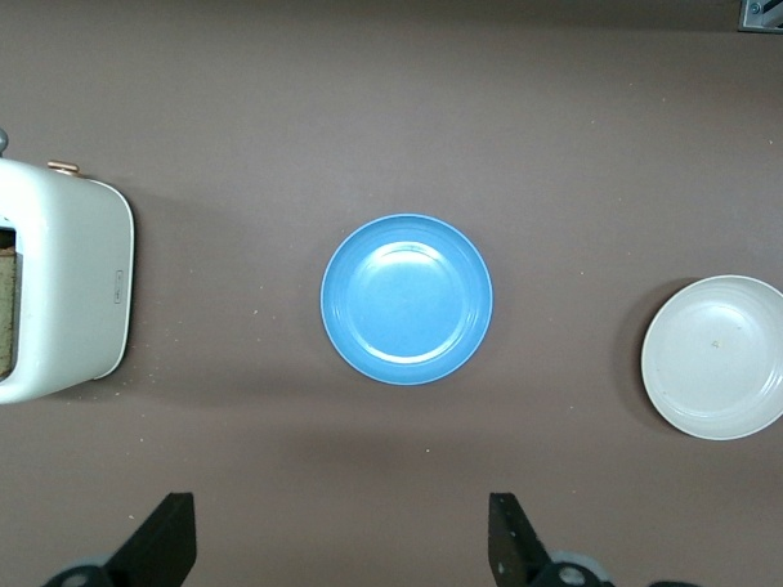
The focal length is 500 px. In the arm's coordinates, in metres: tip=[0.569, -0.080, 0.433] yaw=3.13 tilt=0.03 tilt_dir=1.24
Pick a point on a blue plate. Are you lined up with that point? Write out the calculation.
Blue plate: at (406, 298)
Going straight down, the gripper lands at: (369, 325)
Gap right in the picture ~ 0.045 m
Gap up in the picture ~ 0.032 m
Picture right, in the arm's axes = (cos(yaw), sin(yaw)) = (cos(3.13), sin(3.13)) = (-1.000, 0.012)
Picture up, in the arm's axes = (-sin(yaw), cos(yaw)) = (-0.012, -1.000)
Move = gap right * picture right + gap up * picture up = 0.045 * (-1.000, 0.012) + 0.032 * (-0.012, -1.000) = (-0.045, -0.031) m
Target = tip + move = (0.569, -0.080) + (-0.045, -0.031) = (0.524, -0.111) m
Distance to move = sqrt((-0.045)**2 + (-0.031)**2) = 0.055 m
Lined up (within 0.02 m)? 0.055 >= 0.02, so no
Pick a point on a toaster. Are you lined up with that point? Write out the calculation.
Toaster: at (74, 290)
Going straight down, the gripper lands at: (369, 325)
Gap right in the picture ~ -0.279 m
Gap up in the picture ~ 0.056 m
Picture right, in the arm's axes = (cos(yaw), sin(yaw)) = (cos(3.13), sin(3.13)) = (-1.000, 0.012)
Picture up, in the arm's axes = (-sin(yaw), cos(yaw)) = (-0.012, -1.000)
Move = gap right * picture right + gap up * picture up = -0.279 * (-1.000, 0.012) + 0.056 * (-0.012, -1.000) = (0.278, -0.059) m
Target = tip + move = (0.569, -0.080) + (0.278, -0.059) = (0.847, -0.139) m
Distance to move = sqrt(0.278**2 + (-0.059)**2) = 0.284 m
Lined up (within 0.02 m)? 0.284 >= 0.02, so no
